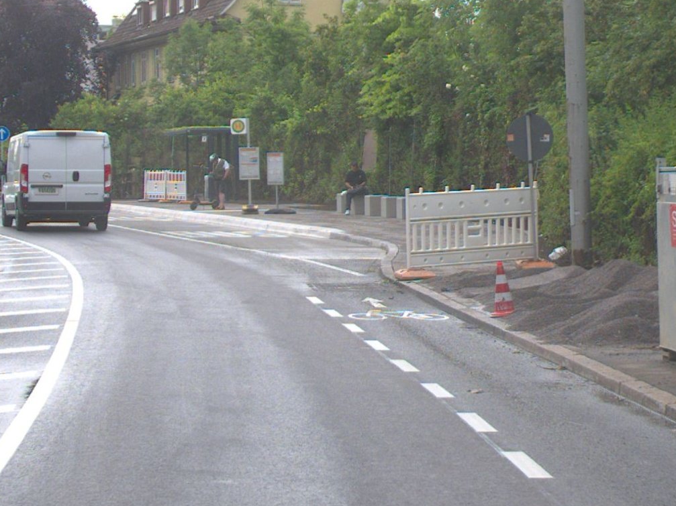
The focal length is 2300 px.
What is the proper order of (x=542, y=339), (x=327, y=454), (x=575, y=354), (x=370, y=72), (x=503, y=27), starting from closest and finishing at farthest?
(x=327, y=454) → (x=575, y=354) → (x=542, y=339) → (x=503, y=27) → (x=370, y=72)

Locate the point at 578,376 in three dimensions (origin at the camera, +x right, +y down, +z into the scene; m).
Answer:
(1.79, 0.92, 17.11)

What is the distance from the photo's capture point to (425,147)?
60.8 metres

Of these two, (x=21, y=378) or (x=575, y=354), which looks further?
(x=575, y=354)

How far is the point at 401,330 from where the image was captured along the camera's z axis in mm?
21328

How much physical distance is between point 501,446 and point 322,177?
62740 mm

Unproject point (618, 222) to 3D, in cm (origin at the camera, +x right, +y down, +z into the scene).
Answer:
(343, -38, 2814)

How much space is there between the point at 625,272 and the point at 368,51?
149 feet

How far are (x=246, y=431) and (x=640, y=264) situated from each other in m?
10.9

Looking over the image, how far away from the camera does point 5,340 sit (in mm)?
19646

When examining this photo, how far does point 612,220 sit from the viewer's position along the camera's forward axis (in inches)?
1106

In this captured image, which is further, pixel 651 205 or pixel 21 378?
pixel 651 205

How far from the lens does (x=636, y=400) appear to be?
15366 millimetres

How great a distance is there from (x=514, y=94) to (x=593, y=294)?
1102 inches

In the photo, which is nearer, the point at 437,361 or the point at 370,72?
the point at 437,361

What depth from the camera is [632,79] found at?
29965 millimetres

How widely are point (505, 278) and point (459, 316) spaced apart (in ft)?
10.5

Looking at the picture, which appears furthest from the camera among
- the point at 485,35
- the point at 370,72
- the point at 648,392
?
the point at 370,72

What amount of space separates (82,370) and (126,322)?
179 inches

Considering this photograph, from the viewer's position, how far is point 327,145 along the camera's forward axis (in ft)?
248

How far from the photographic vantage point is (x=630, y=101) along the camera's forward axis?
1160 inches

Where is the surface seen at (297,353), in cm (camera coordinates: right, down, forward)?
(-33, 81, 1860)

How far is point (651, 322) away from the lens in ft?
60.5
